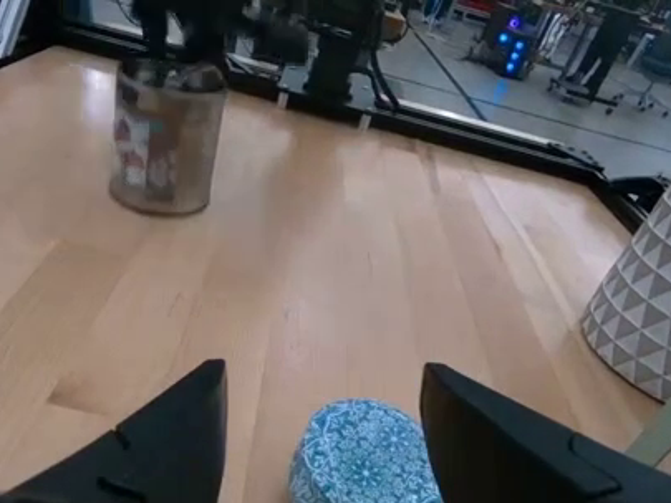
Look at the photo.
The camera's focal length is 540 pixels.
Which direction and how far sideways to align the fingertips with the blue candle at pixel (365, 480)? Use a full sentence. The off-center distance of the blue candle at pixel (365, 480) from the gripper centerline is 0.9 inches to the right.
Given the wrist camera frame, should the end effector be moved up or down to point directly at the blue candle at pixel (365, 480)? Use a full sentence. To point right at the blue candle at pixel (365, 480), the image-frame shift for the gripper is down.
if the hand moves 6 inches straight ahead, does it still fall short of the blue candle at pixel (365, 480)
Answer yes or no. No
